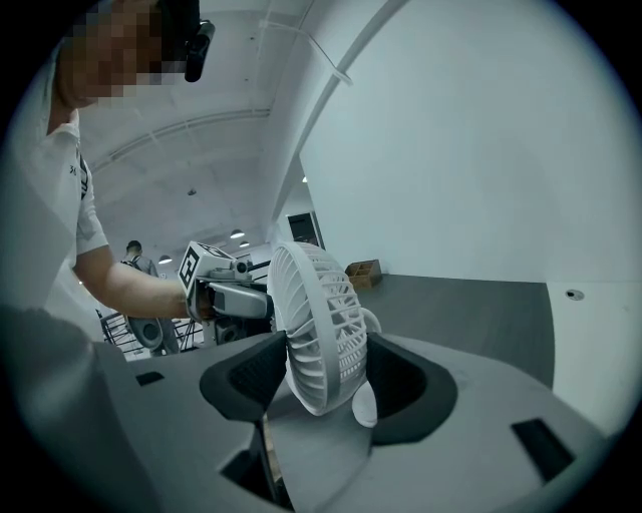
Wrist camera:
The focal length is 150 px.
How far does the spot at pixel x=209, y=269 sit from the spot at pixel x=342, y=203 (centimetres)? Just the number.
111.2

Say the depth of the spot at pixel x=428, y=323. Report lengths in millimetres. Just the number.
370

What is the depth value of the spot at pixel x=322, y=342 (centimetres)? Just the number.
7.1

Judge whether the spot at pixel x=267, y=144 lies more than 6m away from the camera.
No.

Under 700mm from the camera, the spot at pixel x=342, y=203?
No.

